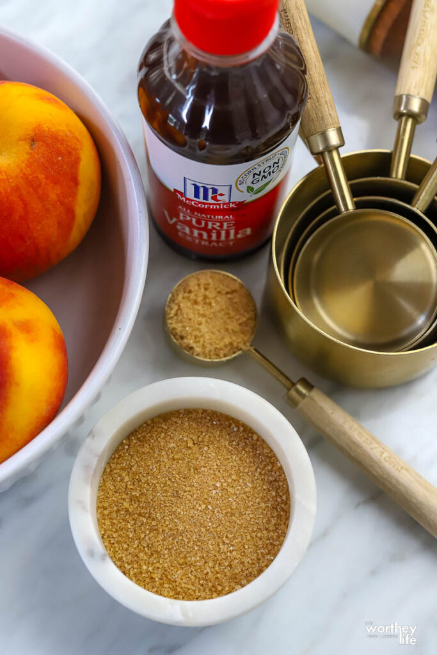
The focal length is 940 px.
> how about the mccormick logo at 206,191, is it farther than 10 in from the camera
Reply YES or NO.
YES
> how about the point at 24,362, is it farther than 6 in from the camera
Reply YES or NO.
YES
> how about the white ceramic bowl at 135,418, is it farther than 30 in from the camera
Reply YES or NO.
NO
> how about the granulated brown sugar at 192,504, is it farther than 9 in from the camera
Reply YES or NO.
YES
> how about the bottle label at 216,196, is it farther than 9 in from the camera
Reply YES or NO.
YES
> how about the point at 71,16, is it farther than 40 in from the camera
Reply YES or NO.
NO
